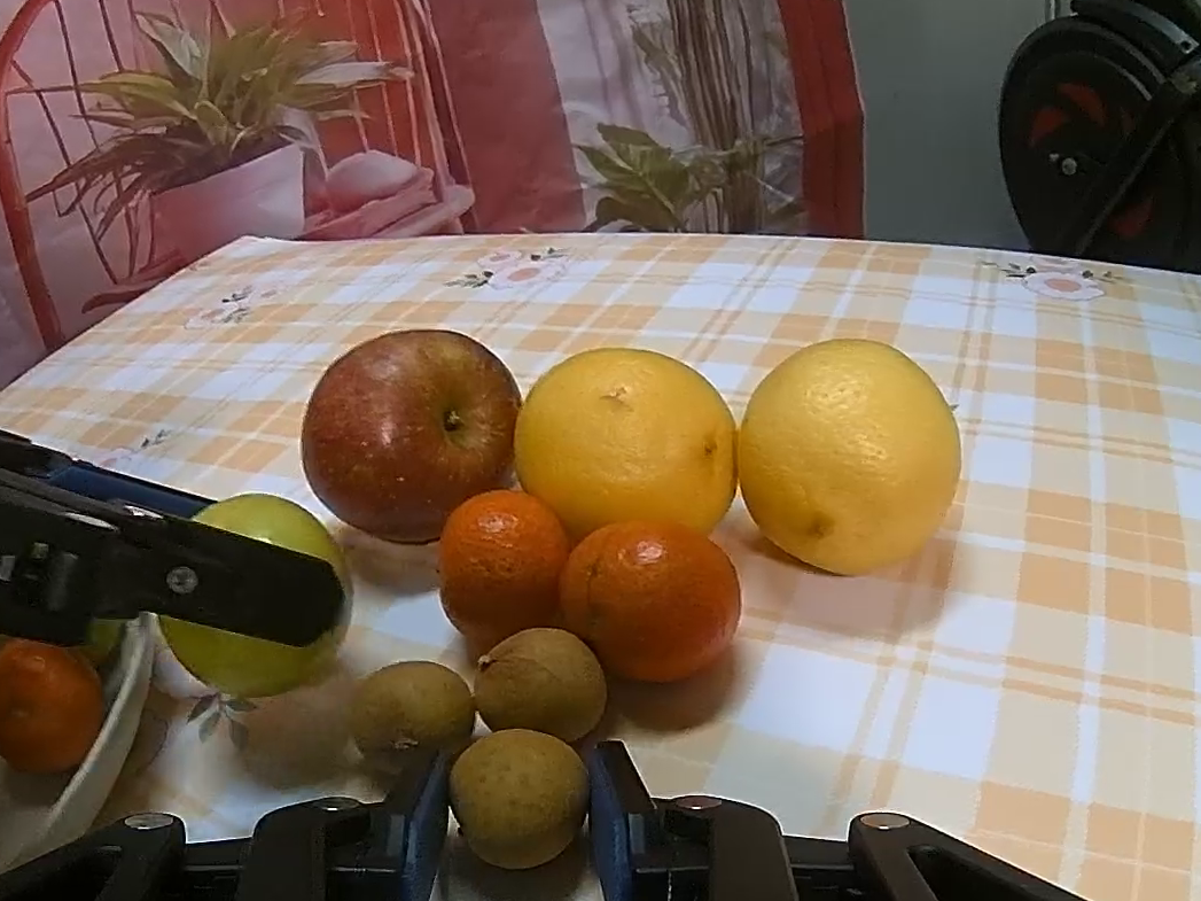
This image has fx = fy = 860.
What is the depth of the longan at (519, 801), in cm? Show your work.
True size ~ 2.5 cm
Edge pixels: (519, 728), (519, 870)
Size in pixels = 870 - 728 = 142 px
Depth = focal length * true size / size in pixels = 860 * 2.5 / 142 = 15.1 cm
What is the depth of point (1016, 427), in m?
0.238
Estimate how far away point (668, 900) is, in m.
0.101
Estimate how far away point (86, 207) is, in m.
0.629
